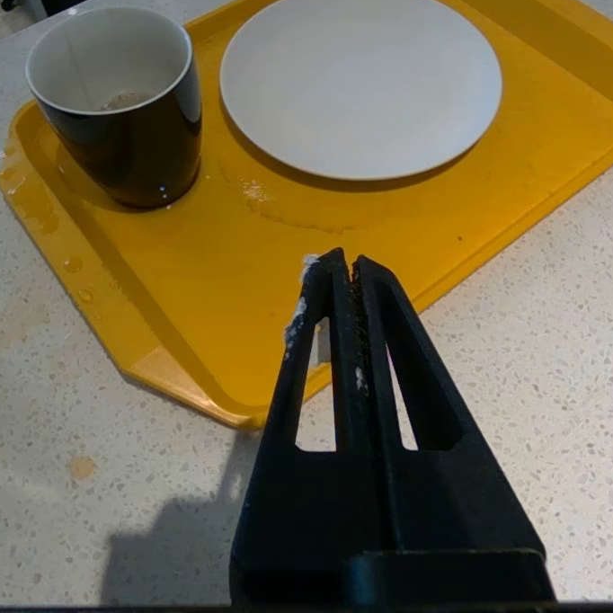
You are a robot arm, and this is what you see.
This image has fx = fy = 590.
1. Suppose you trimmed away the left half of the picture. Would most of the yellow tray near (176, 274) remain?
No
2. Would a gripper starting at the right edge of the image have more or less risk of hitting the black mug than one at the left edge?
Less
